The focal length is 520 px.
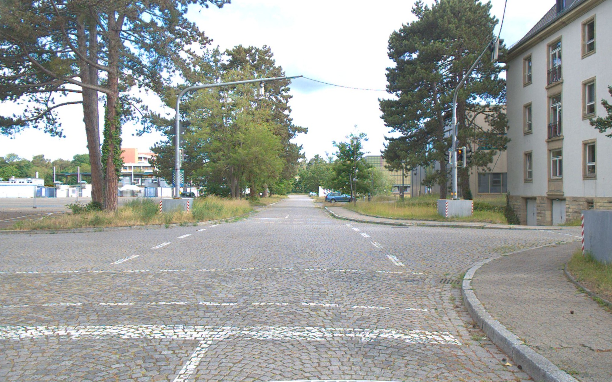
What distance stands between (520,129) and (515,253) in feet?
102

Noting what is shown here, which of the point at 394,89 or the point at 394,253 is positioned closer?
the point at 394,253

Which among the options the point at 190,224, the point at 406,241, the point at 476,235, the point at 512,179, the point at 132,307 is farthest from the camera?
the point at 512,179

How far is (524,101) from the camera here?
3977cm

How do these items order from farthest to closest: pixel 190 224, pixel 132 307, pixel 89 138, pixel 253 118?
pixel 253 118
pixel 89 138
pixel 190 224
pixel 132 307

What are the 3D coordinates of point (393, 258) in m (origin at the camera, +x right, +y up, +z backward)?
(1.99, -1.46, -11.78)

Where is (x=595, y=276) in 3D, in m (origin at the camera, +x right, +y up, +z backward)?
(4.50, -1.27, -8.06)

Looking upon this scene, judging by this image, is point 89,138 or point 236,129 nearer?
point 89,138

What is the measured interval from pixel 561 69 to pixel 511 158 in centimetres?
987

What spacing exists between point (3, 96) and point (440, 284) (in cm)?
2383

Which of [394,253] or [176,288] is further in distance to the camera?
[394,253]

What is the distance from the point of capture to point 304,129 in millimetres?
68996

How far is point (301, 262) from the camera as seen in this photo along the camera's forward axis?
1103 cm

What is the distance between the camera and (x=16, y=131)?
26013 mm

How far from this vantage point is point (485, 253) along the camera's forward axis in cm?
1319

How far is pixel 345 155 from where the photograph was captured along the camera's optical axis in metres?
52.4

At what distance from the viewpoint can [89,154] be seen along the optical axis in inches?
1038

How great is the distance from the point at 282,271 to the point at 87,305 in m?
3.73

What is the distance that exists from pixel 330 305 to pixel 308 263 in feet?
12.2

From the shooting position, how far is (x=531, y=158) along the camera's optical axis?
38.3 meters

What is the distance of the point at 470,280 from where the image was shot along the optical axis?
343 inches

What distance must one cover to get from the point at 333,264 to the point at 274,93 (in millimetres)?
61996

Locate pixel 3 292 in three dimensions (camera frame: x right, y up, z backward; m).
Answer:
(-4.83, -1.55, -8.37)
